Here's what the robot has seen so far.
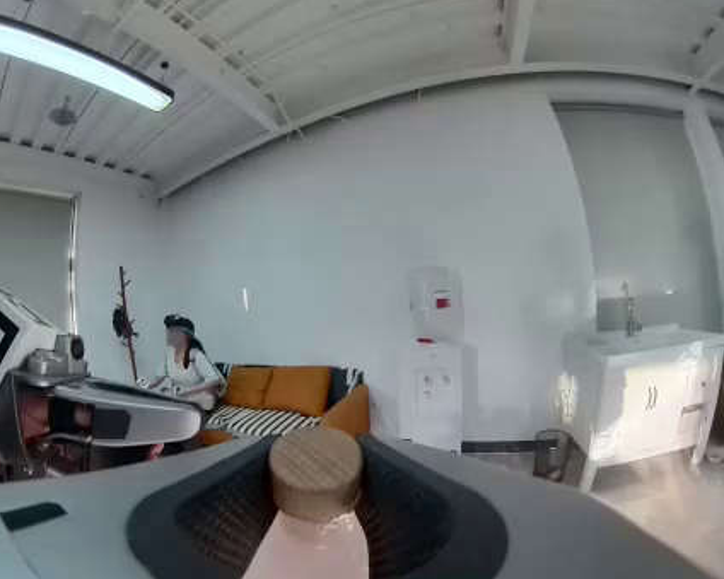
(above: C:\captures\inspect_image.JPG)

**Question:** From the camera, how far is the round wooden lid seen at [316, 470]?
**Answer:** 0.08 m

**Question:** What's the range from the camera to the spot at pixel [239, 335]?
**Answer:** 2.26 m

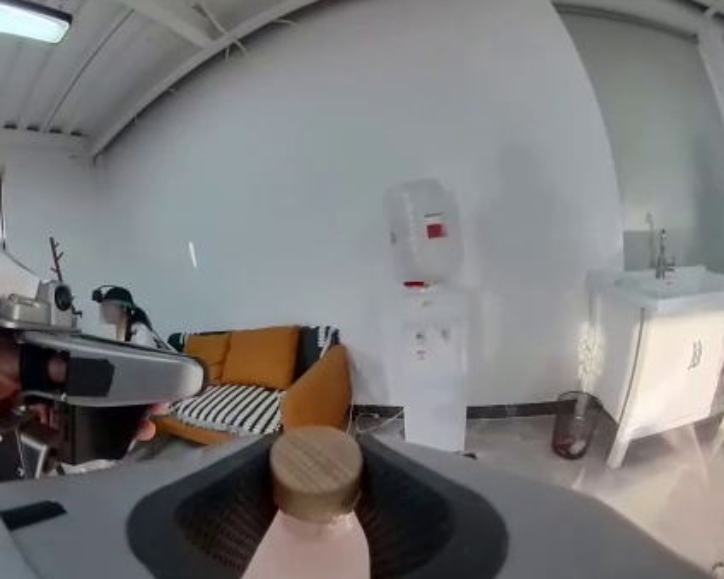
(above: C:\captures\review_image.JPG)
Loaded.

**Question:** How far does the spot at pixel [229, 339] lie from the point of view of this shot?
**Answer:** 1.55 m

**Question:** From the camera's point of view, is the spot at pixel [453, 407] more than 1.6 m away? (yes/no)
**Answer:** no

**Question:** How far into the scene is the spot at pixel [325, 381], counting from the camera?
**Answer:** 1.23 m

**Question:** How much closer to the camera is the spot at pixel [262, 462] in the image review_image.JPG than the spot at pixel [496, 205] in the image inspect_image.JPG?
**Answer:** 1.61 m

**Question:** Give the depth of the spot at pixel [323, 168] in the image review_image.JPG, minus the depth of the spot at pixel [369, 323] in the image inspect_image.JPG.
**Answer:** -0.48 m

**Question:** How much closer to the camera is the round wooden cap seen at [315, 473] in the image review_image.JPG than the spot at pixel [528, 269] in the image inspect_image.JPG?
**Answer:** 1.53 m

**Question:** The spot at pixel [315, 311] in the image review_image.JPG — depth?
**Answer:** 1.56 m

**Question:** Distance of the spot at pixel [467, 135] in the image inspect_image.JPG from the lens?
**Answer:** 1.75 m

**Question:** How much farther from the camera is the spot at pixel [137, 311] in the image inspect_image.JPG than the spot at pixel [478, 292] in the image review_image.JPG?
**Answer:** 0.94 m

